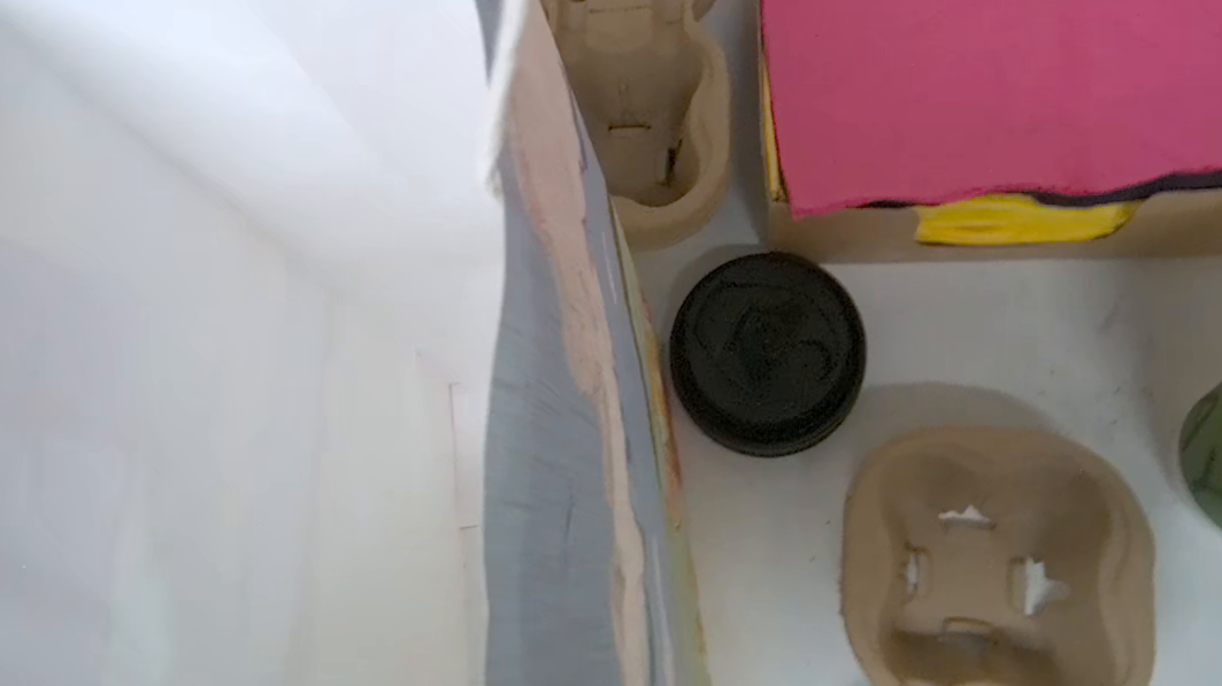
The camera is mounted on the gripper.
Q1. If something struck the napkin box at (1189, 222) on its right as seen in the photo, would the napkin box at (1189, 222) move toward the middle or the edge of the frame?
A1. the middle

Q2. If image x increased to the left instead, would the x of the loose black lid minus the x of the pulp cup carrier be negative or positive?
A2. positive

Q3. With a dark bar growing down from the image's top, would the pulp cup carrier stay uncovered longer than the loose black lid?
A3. yes

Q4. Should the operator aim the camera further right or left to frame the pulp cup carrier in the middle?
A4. right

